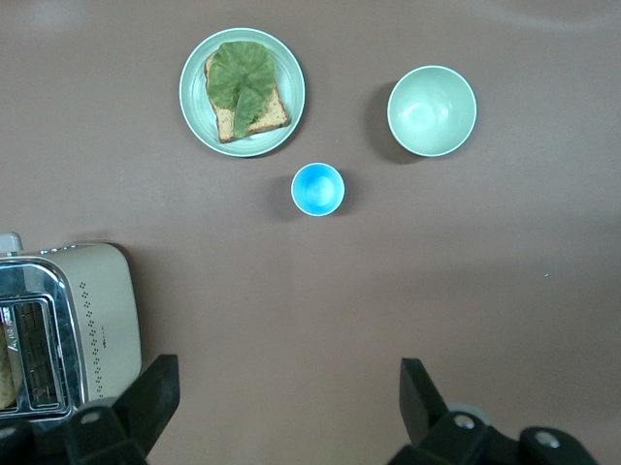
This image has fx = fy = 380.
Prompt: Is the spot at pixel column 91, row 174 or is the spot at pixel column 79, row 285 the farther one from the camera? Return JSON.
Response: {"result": "spot at pixel column 91, row 174"}

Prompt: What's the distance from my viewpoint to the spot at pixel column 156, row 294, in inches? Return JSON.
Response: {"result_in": 25.4}

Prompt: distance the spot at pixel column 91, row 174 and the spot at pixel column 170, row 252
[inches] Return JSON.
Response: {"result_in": 7.2}

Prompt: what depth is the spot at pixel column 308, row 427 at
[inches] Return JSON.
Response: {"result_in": 26.3}

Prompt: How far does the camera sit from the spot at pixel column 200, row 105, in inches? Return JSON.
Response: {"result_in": 23.9}

